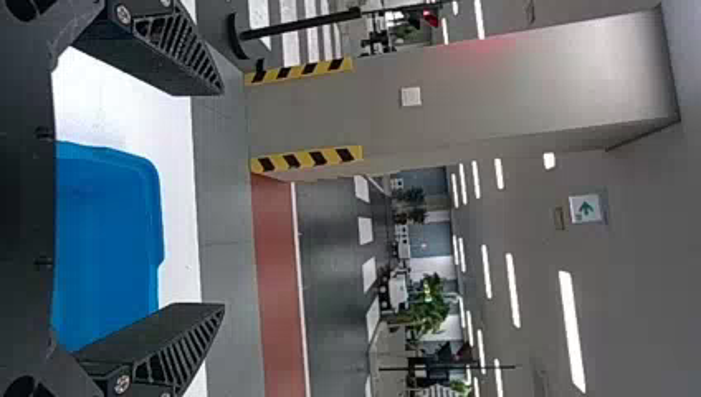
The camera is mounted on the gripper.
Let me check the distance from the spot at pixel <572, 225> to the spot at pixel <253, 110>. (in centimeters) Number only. 327.4
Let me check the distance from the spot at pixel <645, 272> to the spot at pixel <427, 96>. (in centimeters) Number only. 200.5
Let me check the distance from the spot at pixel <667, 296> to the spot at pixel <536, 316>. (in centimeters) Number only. 305.4
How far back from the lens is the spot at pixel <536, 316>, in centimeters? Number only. 516.2
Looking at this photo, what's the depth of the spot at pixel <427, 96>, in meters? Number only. 2.357
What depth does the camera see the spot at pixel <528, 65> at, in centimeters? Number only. 226.2
